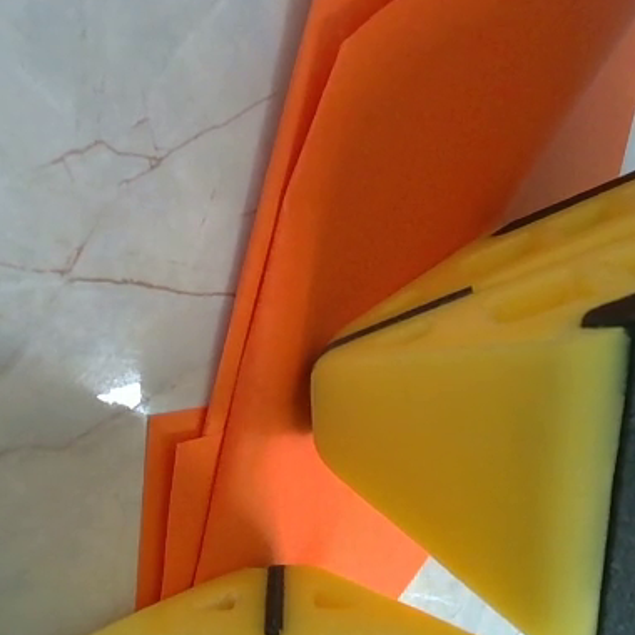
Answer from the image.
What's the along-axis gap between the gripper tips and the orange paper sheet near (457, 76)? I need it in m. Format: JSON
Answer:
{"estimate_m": 0.029}
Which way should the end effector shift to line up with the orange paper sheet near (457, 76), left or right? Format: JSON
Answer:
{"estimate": "right"}
